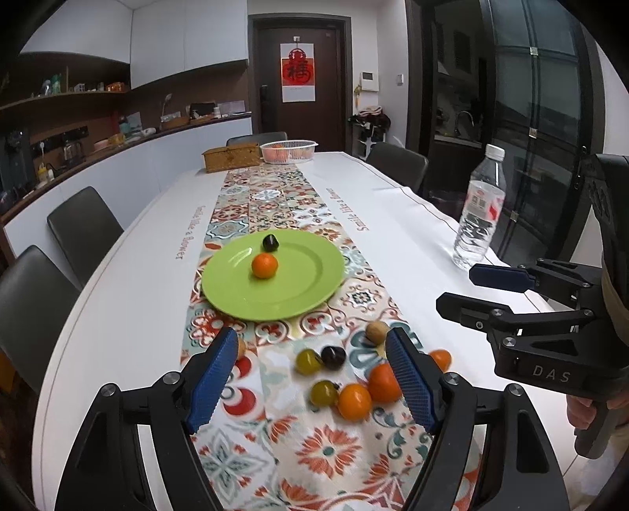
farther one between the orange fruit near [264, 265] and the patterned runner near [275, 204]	the patterned runner
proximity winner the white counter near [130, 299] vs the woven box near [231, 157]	the white counter
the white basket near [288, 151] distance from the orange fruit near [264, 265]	77.3 cm
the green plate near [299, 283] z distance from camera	35.0 cm
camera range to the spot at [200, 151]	167.0 cm
